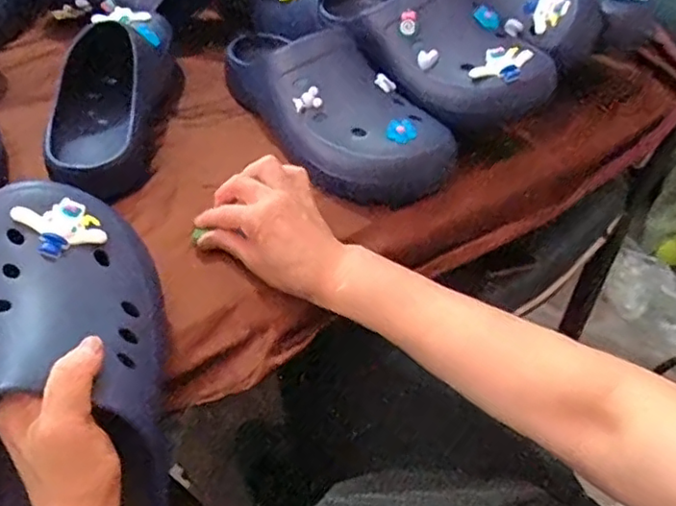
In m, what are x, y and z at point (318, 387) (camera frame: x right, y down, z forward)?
(-0.020, 0.132, 0.610)

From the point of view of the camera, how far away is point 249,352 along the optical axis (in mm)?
469

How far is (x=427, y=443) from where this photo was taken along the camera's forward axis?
1.951 ft

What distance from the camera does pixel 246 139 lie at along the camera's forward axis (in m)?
0.588

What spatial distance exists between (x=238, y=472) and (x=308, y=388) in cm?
10.2

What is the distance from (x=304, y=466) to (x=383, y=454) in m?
0.076

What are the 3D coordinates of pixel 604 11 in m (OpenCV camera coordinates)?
(0.277, -0.253, 0.666)

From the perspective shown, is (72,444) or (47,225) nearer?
(72,444)

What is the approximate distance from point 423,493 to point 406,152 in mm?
289

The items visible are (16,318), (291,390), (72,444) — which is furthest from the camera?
(291,390)

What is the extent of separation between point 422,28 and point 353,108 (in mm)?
107

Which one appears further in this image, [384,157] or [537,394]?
[384,157]

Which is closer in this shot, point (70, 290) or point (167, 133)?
point (70, 290)

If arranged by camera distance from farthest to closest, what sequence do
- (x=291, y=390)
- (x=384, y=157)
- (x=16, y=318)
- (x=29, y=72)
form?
(x=29, y=72) > (x=291, y=390) > (x=384, y=157) > (x=16, y=318)

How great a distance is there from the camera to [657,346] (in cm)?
129.4

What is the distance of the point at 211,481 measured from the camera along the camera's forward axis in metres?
0.555

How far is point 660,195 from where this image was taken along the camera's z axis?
4.623 feet

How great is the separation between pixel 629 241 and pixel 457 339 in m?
1.153

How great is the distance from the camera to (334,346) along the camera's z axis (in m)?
0.615

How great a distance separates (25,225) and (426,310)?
0.276 m

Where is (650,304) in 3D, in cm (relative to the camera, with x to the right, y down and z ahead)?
(63.1, 10.5, 130.1)

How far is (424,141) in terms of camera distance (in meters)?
0.545

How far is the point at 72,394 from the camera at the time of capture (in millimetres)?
325
